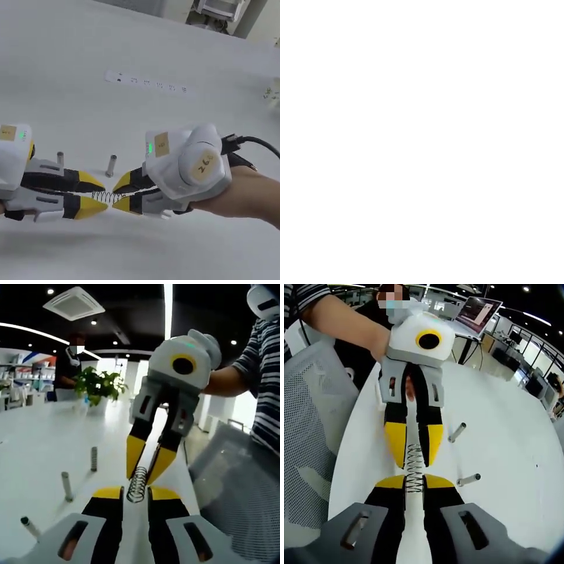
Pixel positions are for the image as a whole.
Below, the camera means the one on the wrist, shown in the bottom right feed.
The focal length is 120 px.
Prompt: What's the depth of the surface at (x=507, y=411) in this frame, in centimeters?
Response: 40.0

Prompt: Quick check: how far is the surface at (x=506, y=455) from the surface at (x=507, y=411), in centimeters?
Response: 20.2

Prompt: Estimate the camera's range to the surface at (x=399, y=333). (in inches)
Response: 4.0

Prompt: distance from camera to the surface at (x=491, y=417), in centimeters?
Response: 35.1

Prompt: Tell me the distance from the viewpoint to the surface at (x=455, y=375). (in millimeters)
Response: 445

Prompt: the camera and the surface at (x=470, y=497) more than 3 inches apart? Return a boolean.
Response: true

